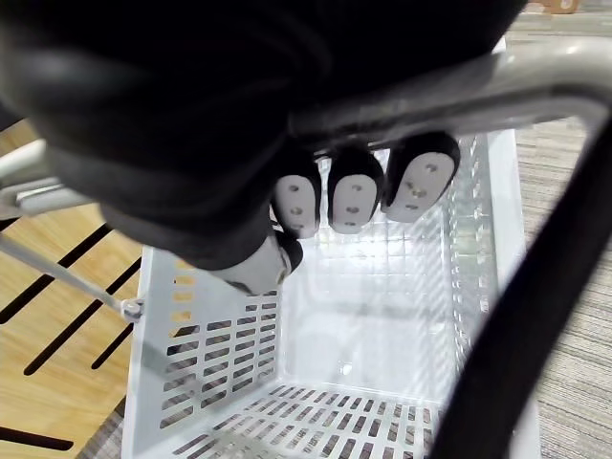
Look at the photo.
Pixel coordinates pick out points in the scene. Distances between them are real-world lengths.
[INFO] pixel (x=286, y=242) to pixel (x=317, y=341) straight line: 0.29 meters.
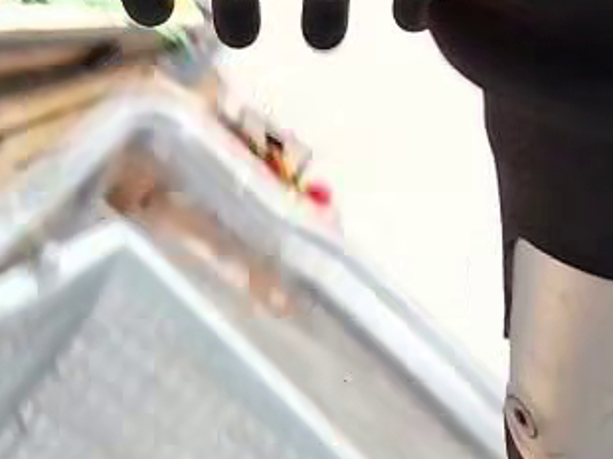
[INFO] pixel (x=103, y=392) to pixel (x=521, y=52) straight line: 0.36 meters.
